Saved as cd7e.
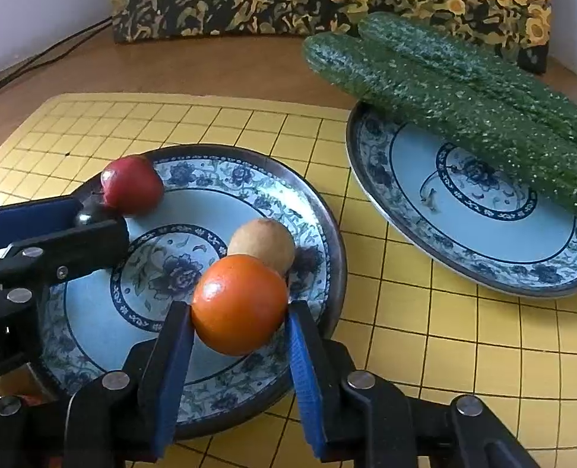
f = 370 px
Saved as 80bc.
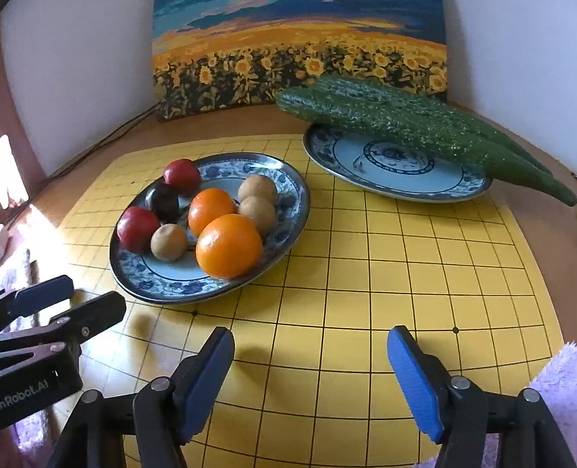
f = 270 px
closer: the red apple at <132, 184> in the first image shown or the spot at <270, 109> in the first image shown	The red apple at <132, 184> in the first image shown
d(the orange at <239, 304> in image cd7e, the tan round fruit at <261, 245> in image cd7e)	3 cm
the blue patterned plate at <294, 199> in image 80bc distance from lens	18 cm
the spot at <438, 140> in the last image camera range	17 cm
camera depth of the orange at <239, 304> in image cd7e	11 cm
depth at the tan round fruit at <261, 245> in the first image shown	14 cm
